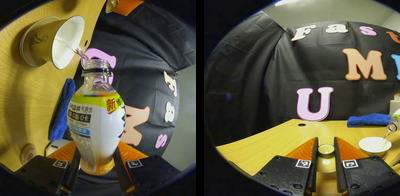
Which one's nearer, the lid at 326,149 or the table at 283,138? Answer: The lid
Which one's nearer, the blue cloth at 368,120 or the surface at 383,86? Answer: The blue cloth at 368,120
Which one's nearer, the surface at 327,135 or the surface at 367,56? Answer: The surface at 327,135
Which one's nearer, the surface at 323,138 or the surface at 395,82? Answer: The surface at 323,138
please estimate depth for the surface at 336,62 Answer: 607mm
